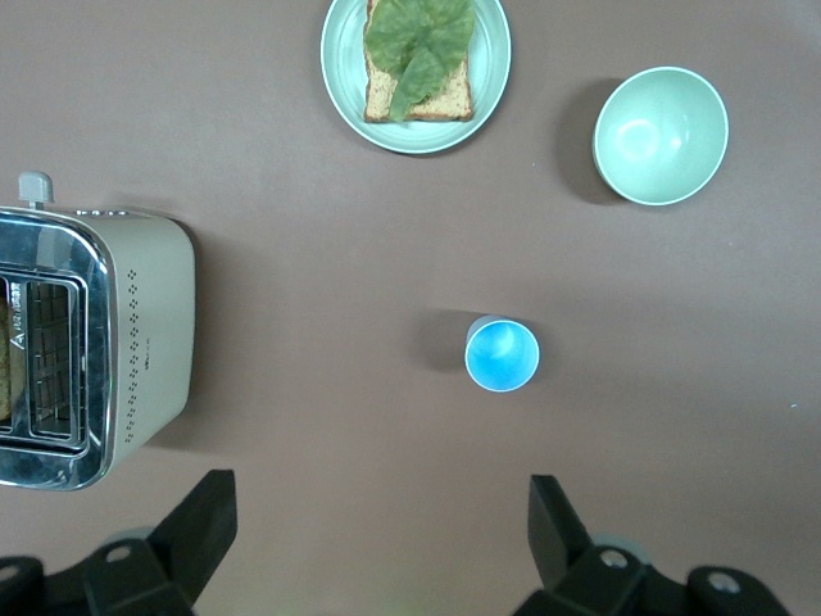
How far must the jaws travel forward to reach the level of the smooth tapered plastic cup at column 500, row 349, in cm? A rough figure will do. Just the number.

42

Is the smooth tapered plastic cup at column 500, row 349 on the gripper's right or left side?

right

